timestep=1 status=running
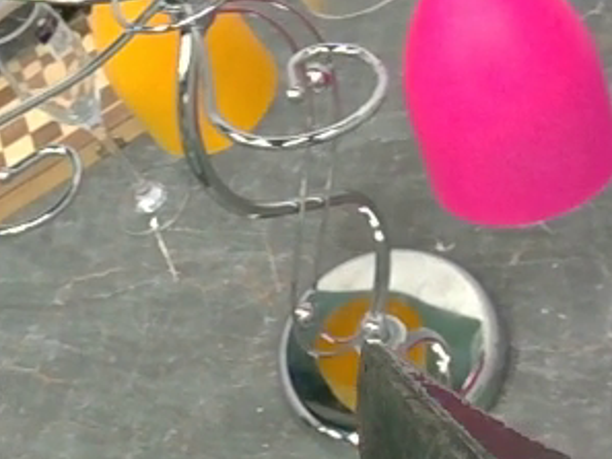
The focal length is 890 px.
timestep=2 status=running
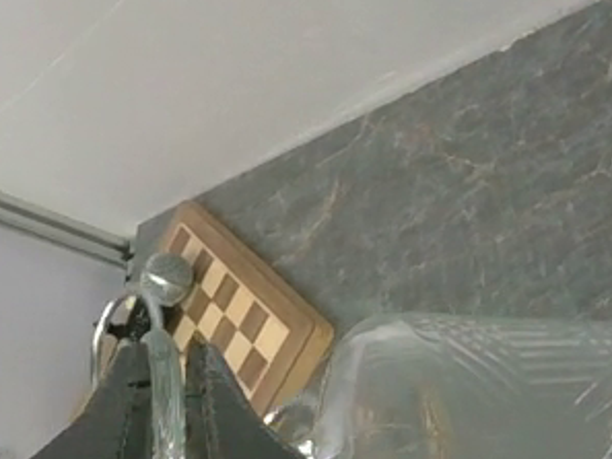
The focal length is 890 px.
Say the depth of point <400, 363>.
approximately 16.1 centimetres
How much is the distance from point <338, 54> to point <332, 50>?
approximately 0.7 centimetres
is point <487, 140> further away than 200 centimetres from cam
no
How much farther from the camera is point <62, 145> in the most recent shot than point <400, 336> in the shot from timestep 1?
32.5 centimetres
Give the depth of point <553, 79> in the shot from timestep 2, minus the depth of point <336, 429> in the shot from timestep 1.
10.7 centimetres
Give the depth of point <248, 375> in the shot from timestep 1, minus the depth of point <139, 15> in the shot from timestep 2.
-9.6 centimetres
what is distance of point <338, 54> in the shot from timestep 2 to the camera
approximately 74.9 centimetres
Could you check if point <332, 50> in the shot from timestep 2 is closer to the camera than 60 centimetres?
no
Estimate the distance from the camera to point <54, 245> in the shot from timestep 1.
approximately 75.2 centimetres
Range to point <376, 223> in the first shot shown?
approximately 61.5 centimetres
